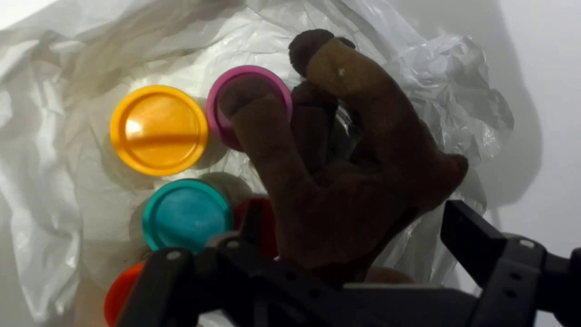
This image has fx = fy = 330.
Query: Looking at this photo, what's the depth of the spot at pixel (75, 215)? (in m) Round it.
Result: It's 0.16 metres away.
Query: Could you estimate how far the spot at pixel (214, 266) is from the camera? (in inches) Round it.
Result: About 4 inches.
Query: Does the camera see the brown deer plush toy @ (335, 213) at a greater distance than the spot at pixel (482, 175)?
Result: no
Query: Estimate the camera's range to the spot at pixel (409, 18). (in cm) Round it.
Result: I'd estimate 26 centimetres.
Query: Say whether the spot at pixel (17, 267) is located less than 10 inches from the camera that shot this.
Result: yes
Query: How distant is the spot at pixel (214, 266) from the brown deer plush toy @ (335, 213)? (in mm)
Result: approx 69 millimetres
